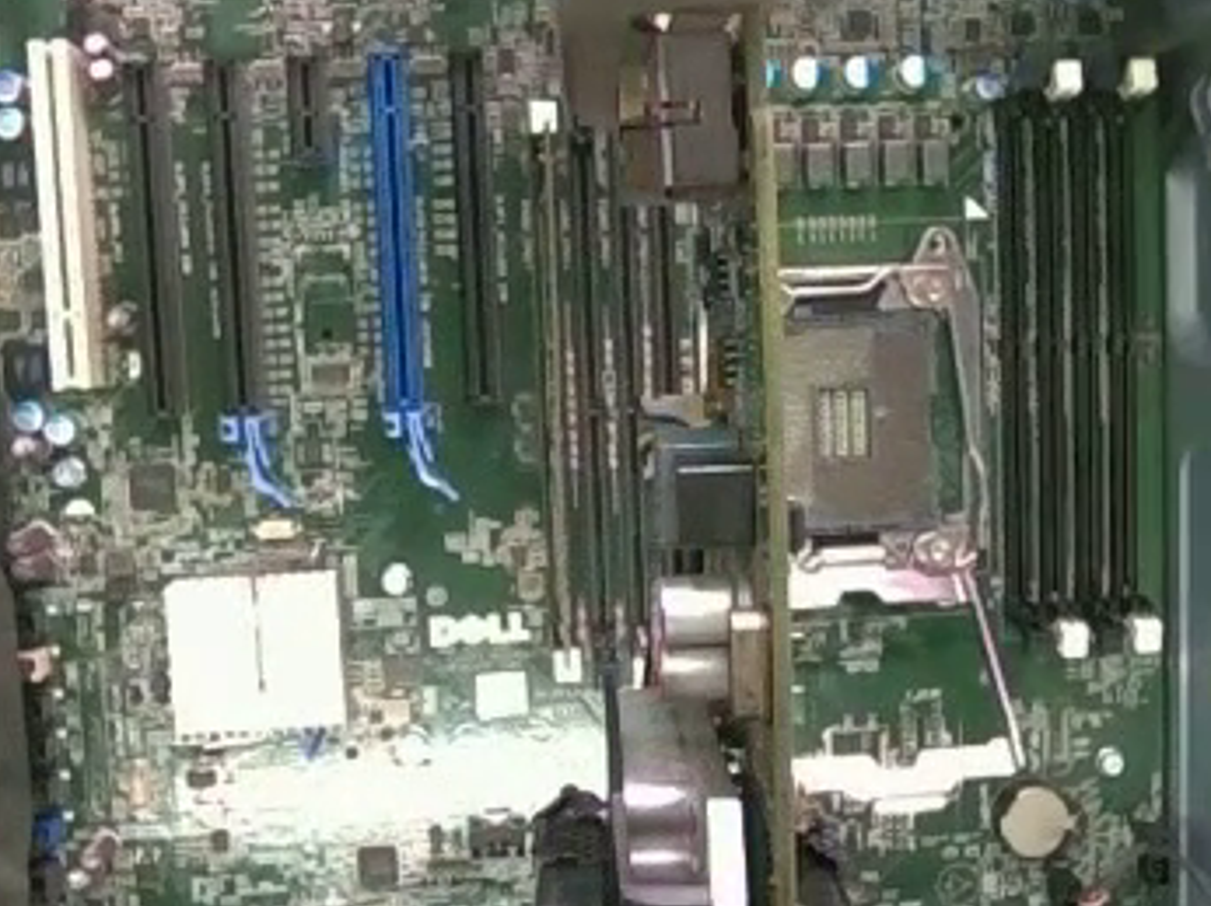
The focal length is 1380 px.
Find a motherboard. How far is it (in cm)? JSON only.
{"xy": [274, 197], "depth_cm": 35.4}
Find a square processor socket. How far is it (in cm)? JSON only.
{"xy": [855, 369], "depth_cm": 36.8}
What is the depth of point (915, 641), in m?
0.377
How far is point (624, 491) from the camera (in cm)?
36.5
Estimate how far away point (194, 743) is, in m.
0.361
